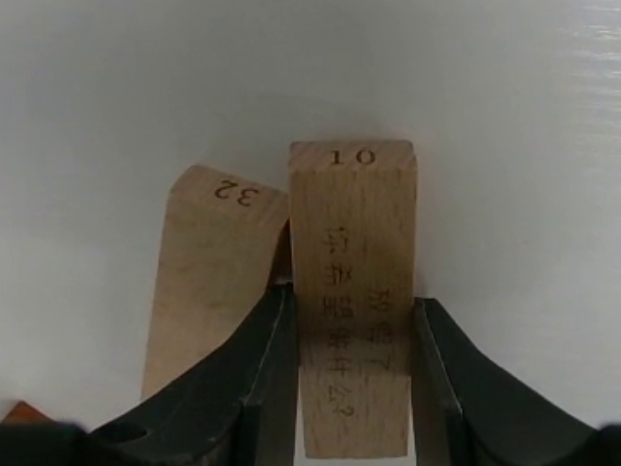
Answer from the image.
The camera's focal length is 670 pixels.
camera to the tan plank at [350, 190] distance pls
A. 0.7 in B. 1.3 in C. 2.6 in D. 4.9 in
D
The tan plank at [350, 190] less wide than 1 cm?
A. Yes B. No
B
